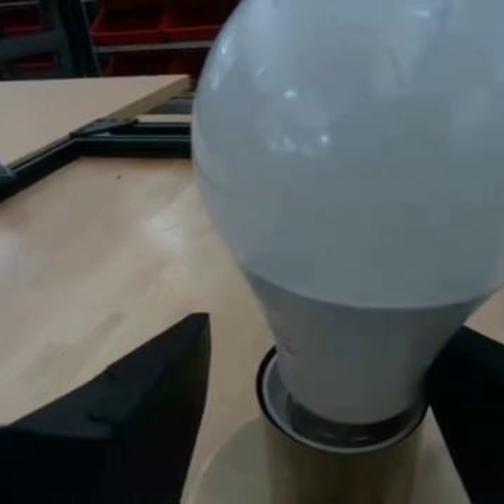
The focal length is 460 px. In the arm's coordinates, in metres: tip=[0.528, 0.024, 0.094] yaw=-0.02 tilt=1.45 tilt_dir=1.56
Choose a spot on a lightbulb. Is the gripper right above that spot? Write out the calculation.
Lightbulb: pixel (391, 182)
Going straight down, the gripper lands: below the picture
Offset right in the picture ≈ 0.007 m
Offset up in the picture ≈ -0.036 m (measured parallel to the ground, though from here the point appears above the landing spot)
Picture right, in the arm's axes = (cos(yaw), sin(yaw)) = (cos(-0.02), sin(-0.02)) = (1.000, -0.020)
Picture up, in the arm's axes = (-sin(yaw), cos(yaw)) = (0.020, 1.000)
Move = offset right * picture right + offset up * picture up = 0.007 * (1.000, -0.020) + (-0.036) * (0.020, 1.000) = (0.006, -0.036) m
New position = tip + move = (0.528, 0.024) + (0.006, -0.036) = (0.534, -0.012) m
Distance to move = sqrt(0.006^2 + (-0.036)^2) = 0.036 m
Lined up (within 0.02 m)? 0.036 >= 0.02, so no
